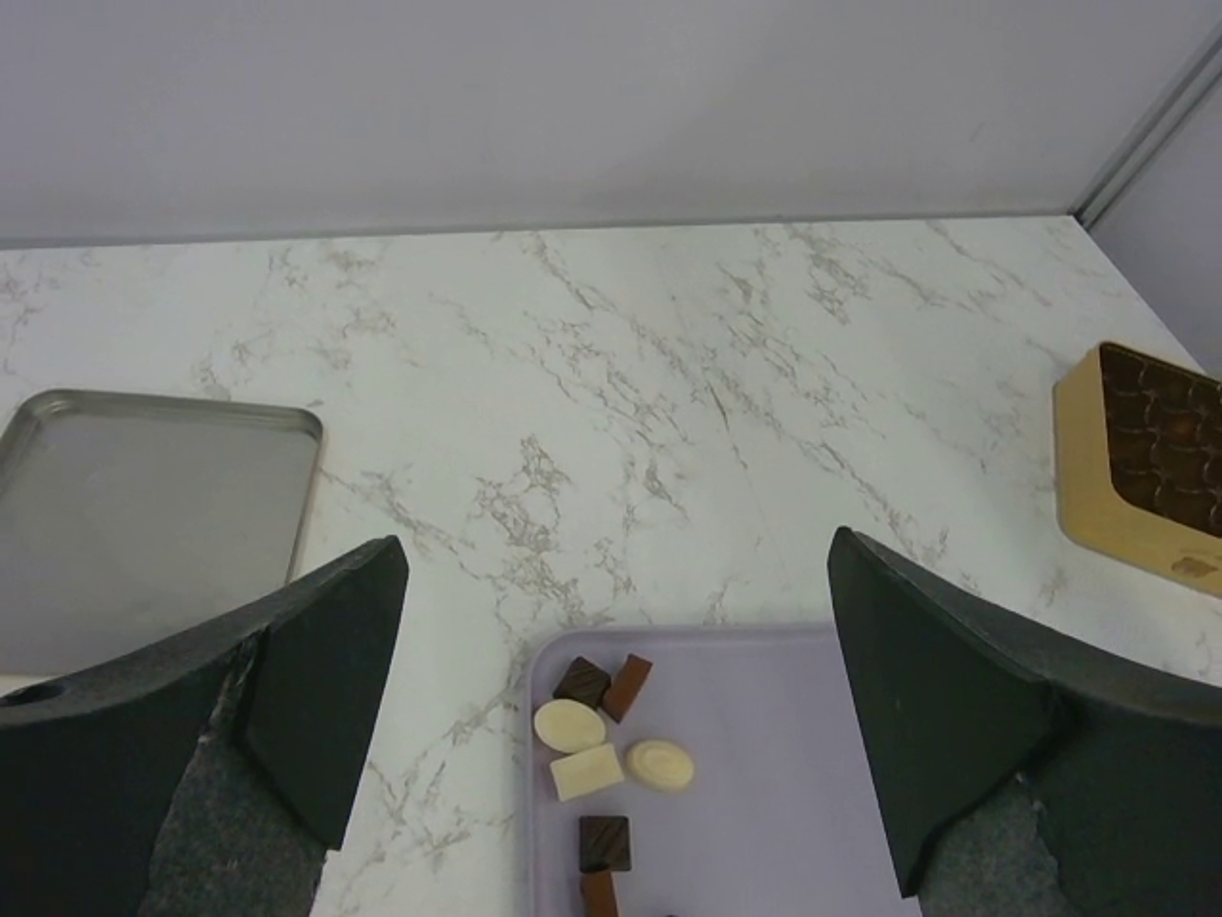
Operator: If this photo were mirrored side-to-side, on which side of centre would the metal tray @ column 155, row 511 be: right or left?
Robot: right
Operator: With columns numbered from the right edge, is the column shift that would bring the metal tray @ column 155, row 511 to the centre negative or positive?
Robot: negative
